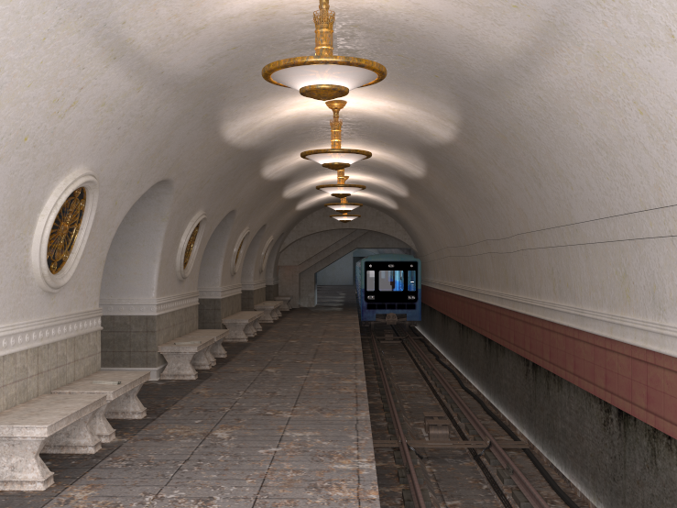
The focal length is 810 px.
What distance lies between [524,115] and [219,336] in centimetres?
763

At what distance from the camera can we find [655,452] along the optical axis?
7.42 m

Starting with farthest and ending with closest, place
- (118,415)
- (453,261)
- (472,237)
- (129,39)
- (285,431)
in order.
(453,261) > (472,237) > (118,415) > (285,431) > (129,39)

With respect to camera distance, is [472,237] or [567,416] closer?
[567,416]

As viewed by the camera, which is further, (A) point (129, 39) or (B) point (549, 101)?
(B) point (549, 101)

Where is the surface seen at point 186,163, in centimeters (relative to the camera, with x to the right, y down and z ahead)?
(-204, -121, 1087)

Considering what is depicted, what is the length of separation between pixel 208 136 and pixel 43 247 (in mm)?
3818

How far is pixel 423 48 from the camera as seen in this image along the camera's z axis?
8.11m

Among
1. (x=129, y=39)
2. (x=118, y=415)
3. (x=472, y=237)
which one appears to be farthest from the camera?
(x=472, y=237)

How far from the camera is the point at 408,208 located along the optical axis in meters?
23.8

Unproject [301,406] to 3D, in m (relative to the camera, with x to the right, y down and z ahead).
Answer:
(-0.45, 1.86, 9.86)

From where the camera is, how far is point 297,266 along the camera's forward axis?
3230cm

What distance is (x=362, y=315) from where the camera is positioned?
29200 millimetres

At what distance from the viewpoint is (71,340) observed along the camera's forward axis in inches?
332

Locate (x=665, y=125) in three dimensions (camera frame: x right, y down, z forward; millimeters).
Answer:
(2302, -906, 5790)

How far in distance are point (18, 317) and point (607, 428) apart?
6.12m

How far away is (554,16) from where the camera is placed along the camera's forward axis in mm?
5868

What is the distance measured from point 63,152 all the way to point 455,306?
1504cm

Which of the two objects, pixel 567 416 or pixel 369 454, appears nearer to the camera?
pixel 369 454

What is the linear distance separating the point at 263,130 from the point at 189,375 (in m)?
3.85

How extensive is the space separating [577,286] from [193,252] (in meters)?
7.10

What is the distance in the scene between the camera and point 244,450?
24.7 ft

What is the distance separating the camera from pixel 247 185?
15.9m
